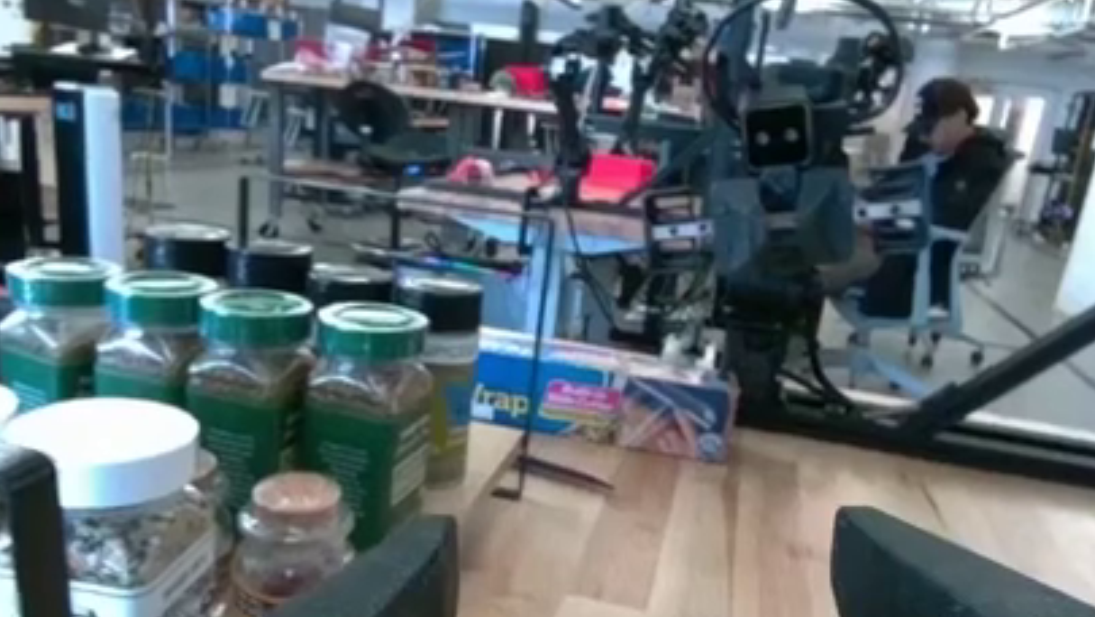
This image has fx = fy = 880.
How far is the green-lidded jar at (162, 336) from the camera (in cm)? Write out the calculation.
Actual span: about 3.9 cm
Opposite edges: (108, 329), (202, 342)
Span in the image = sqrt((202 - 108)^2 + (342 - 329)^2) = 95 px
Distance from the camera = focal length * actual span / span in the image = 880 * 3.9 / 95 = 36.1 cm
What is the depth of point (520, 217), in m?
2.567
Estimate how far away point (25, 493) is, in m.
0.139
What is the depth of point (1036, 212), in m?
4.699
